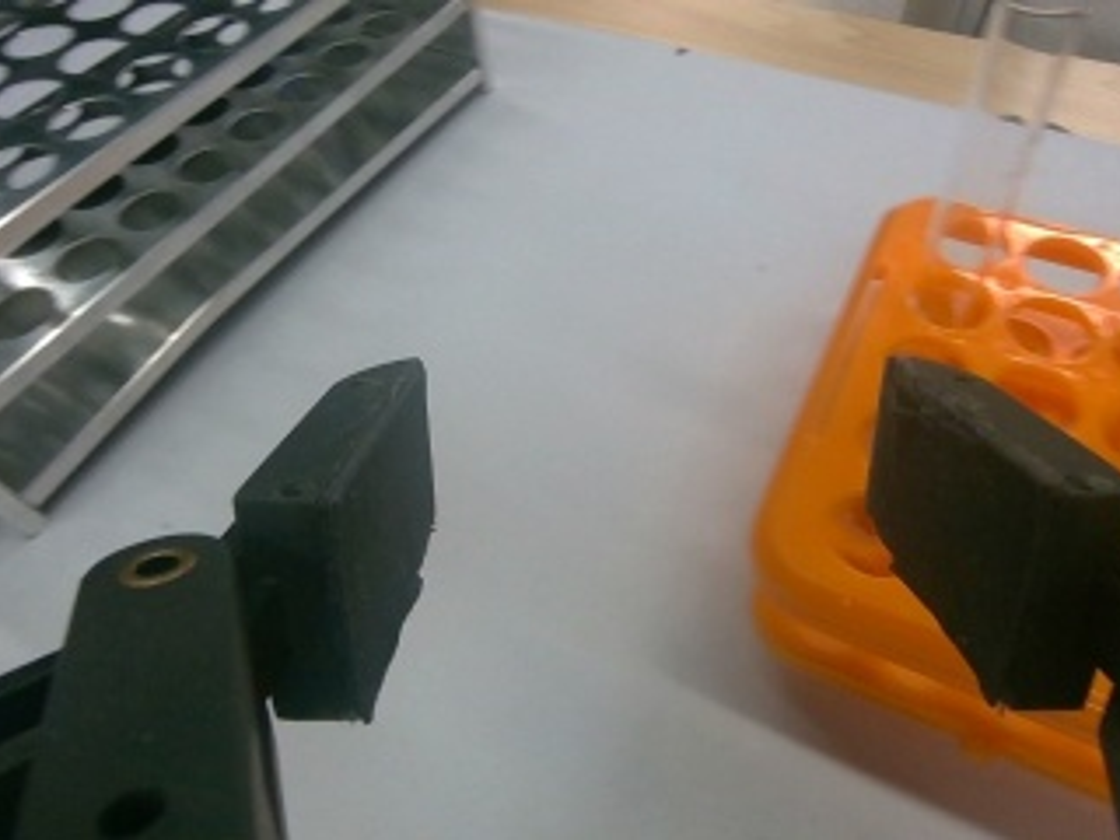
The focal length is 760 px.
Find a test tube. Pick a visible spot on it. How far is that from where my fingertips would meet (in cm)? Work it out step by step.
Where the fingertips would meet: at (657, 464), depth ≈ 11.2 cm
Test tube: at (1016, 82), depth ≈ 13.6 cm
Ahead = object depth - fingertip depth = 13.6 - 11.2 = 2.4 cm
Right of the fingertips ≈ 6.6 cm
Down from the fingertips ≈ -6.7 cm
Total distance = sqrt(ahead^2 + right^2 + down^2) = sqrt(2.4^2 + 6.6^2 + (-6.7)^2) = 9.7 cm
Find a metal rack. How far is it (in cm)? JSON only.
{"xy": [96, 180], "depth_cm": 19.1}
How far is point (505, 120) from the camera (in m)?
0.316
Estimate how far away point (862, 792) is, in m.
0.162
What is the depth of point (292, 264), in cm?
27.0
